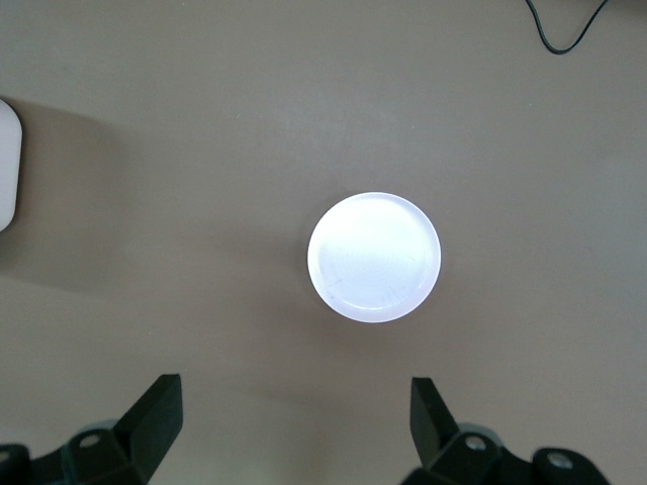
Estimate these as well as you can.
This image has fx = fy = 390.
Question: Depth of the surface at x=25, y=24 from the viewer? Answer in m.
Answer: It's roughly 0.531 metres from the lens.

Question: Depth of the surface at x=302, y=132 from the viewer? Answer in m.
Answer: It's roughly 0.541 metres from the lens.

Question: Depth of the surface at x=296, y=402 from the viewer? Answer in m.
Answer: It's roughly 0.603 metres from the lens.

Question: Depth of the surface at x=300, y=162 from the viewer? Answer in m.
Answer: It's roughly 0.547 metres from the lens.

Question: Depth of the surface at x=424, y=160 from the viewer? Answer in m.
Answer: It's roughly 0.541 metres from the lens.

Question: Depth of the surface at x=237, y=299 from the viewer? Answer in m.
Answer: It's roughly 0.581 metres from the lens.

